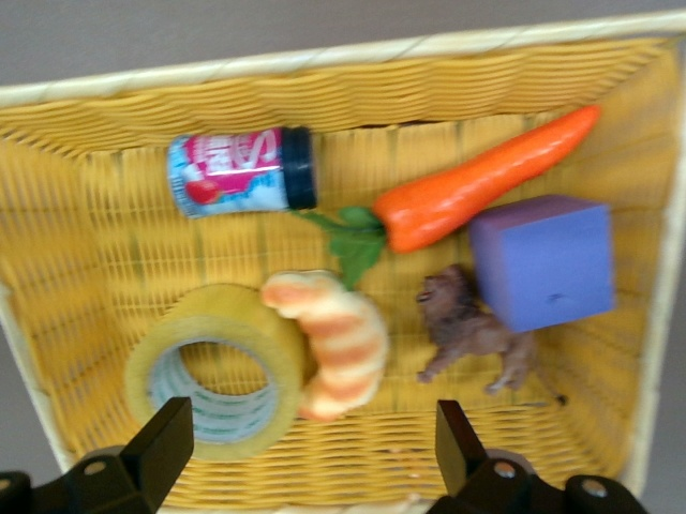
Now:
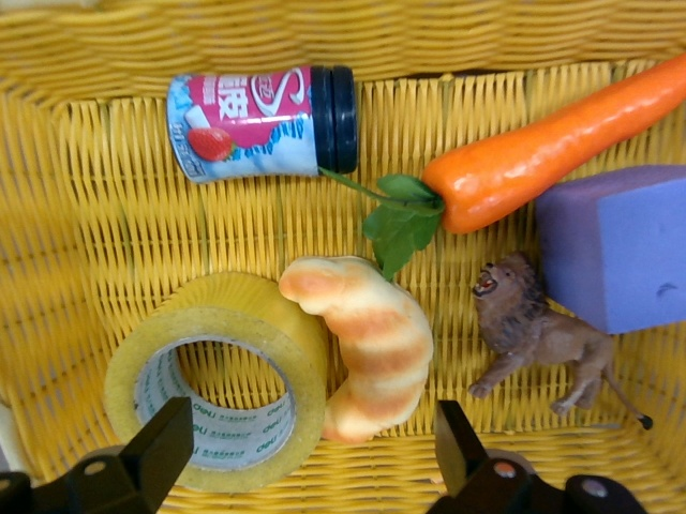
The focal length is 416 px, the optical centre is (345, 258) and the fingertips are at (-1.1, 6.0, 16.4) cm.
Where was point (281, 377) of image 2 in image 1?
[264, 369]
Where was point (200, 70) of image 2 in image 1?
[194, 129]
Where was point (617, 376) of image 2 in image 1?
[540, 363]
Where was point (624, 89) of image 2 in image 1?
[526, 140]
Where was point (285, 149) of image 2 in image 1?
[261, 194]
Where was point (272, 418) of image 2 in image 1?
[259, 401]
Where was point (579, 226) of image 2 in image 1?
[493, 249]
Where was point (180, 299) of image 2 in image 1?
[182, 308]
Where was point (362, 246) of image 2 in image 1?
[330, 261]
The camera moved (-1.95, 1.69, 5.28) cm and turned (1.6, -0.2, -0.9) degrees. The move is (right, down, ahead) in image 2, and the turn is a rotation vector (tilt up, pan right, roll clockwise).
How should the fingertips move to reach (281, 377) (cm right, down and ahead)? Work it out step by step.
Match in image 1: (264, 369)
Lens distortion: small
Without the rotation = (264, 369) rotated by (-1.6, 0.2, 0.9) degrees = (263, 380)
Parallax in x = 263 - 281 = -18 px
Pixels from centre = 263 - 345 = -82 px
Depth = (focal length * move right - pixels from centre * move ahead) / parallax = (416 * (-1.95) - (-82) * 5.28) / (-18) = (-811.2 - (-432.96)) / (-18) = -378.24 / (-18) = 21.0 cm
Right of the camera = (x - centre x) * depth / focal length = (281 - 345) * 21.0 / 416 = -3.2 cm
Down from the camera = (y - centre y) * depth / focal length = (377 - 258) * 21.0 / 416 = 6.0 cm
Offset = (right, down, depth) - fingertips = (-3.2, 6.0, 21.0) - (-1.1, 6.0, 16.4) = (-2.1, 0.0, 4.6) cm
If I closed now, would that point be between the fingertips? no
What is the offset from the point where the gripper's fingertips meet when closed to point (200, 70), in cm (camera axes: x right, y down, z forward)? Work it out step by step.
Match in image 1: (194, 129)
Lens distortion: small
Without the rotation = (194, 129) rotated by (-1.6, 0.2, 0.9) degrees = (199, 139)
Parallax in y = 139 - 70 = 69 px
Pixels from centre = 139 - 258 = -119 px
Depth = (focal length * move down - pixels from centre * move ahead) / parallax = (416 * 1.69 - (-119) * 5.28) / 69 = (703.04 - (-628.32)) / 69 = 1331.36 / 69 = 19.3 cm
Right of the camera = (x - centre x) * depth / focal length = (200 - 345) * 19.3 / 416 = -6.7 cm
Down from the camera = (y - centre y) * depth / focal length = (70 - 258) * 19.3 / 416 = -8.7 cm
Offset = (right, down, depth) - fingertips = (-6.7, -8.7, 19.3) - (-1.1, 6.0, 16.4) = (-5.6, -14.7, 2.9) cm
If I closed now, would that point be between the fingertips? no
